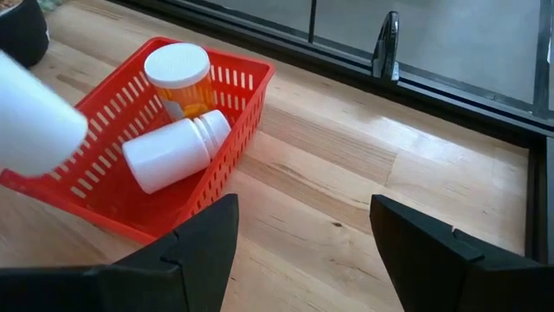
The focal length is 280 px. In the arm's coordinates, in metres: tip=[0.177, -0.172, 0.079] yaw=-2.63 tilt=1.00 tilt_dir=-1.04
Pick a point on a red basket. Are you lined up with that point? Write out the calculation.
Red basket: at (91, 187)
Where the gripper would land, going straight down: (304, 269)
Error right in the picture ≈ -0.155 m
Error up in the picture ≈ 0.053 m
Picture right, in the arm's axes = (cos(yaw), sin(yaw)) = (cos(-2.63), sin(-2.63)) = (-0.872, -0.490)
Picture up, in the arm's axes = (-sin(yaw), cos(yaw)) = (0.490, -0.872)
Move = error right × picture right + error up × picture up = -0.155 × (-0.872, -0.490) + 0.053 × (0.490, -0.872) = (0.161, 0.030) m
New position = tip + move = (0.177, -0.172) + (0.161, 0.030) = (0.338, -0.142) m
Distance to move = √(0.161² + 0.030²) = 0.164 m
Lined up (within 0.02 m)? 0.164 ≥ 0.02, so no
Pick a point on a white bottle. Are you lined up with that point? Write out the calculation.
White bottle: at (171, 152)
Where the gripper would land, going straight down: (304, 269)
Error right in the picture ≈ -0.088 m
Error up in the picture ≈ 0.064 m
Picture right, in the arm's axes = (cos(yaw), sin(yaw)) = (cos(-2.63), sin(-2.63)) = (-0.872, -0.490)
Picture up, in the arm's axes = (-sin(yaw), cos(yaw)) = (0.490, -0.872)
Move = error right × picture right + error up × picture up = -0.088 × (-0.872, -0.490) + 0.064 × (0.490, -0.872) = (0.108, -0.013) m
New position = tip + move = (0.177, -0.172) + (0.108, -0.013) = (0.285, -0.185) m
Distance to move = √(0.108² + (-0.013)²) = 0.109 m
Lined up (within 0.02 m)? 0.109 ≥ 0.02, so no
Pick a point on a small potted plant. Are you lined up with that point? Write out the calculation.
Small potted plant: at (23, 30)
Where the gripper would land, going straight down: (304, 269)
Error right in the picture ≈ -0.264 m
Error up in the picture ≈ 0.208 m
Picture right, in the arm's axes = (cos(yaw), sin(yaw)) = (cos(-2.63), sin(-2.63)) = (-0.872, -0.490)
Picture up, in the arm's axes = (-sin(yaw), cos(yaw)) = (0.490, -0.872)
Move = error right × picture right + error up × picture up = -0.264 × (-0.872, -0.490) + 0.208 × (0.490, -0.872) = (0.332, -0.052) m
New position = tip + move = (0.177, -0.172) + (0.332, -0.052) = (0.509, -0.224) m
Distance to move = √(0.332² + (-0.052)²) = 0.336 m
Lined up (within 0.02 m)? 0.336 ≥ 0.02, so no
